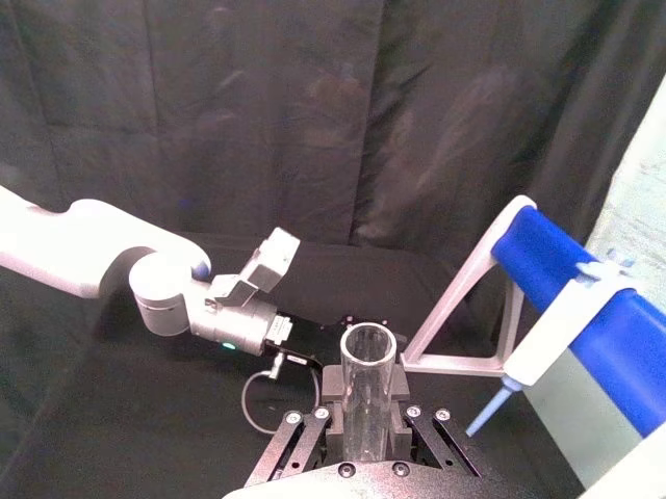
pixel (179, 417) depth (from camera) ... 46.1 centimetres.
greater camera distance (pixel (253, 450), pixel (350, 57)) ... Pixel (350, 57).
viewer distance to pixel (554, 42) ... 69.0 centimetres.
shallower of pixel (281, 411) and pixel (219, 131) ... Pixel (281, 411).
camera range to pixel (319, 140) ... 76.2 centimetres.
